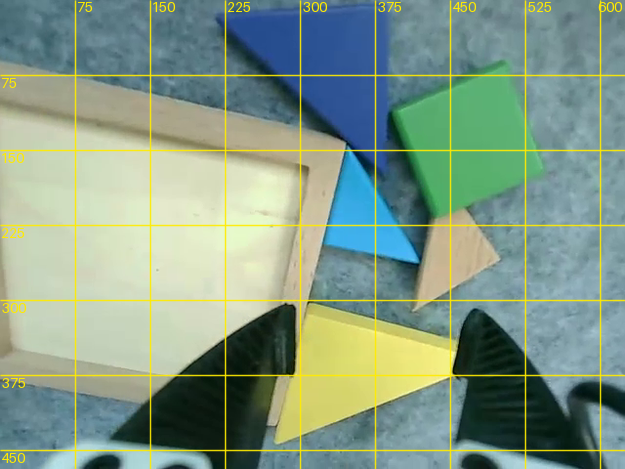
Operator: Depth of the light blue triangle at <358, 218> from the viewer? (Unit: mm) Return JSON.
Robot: {"answer_mm": 142}
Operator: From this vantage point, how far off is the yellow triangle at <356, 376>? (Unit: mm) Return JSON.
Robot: {"answer_mm": 168}
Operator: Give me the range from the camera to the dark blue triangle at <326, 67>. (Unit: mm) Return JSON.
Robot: {"answer_mm": 123}
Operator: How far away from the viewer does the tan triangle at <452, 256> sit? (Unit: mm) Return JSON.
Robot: {"answer_mm": 144}
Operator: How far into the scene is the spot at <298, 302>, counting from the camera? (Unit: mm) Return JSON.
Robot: {"answer_mm": 155}
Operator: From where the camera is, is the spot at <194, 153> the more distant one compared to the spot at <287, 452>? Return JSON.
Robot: {"answer": false}
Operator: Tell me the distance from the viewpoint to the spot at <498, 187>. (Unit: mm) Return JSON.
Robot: {"answer_mm": 131}
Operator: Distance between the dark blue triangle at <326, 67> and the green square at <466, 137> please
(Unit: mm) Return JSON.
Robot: {"answer_mm": 45}
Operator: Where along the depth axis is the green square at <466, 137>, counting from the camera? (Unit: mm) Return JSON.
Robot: {"answer_mm": 128}
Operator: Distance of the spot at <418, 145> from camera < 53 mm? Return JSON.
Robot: {"answer": false}
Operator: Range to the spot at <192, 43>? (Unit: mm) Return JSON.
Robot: {"answer_mm": 130}
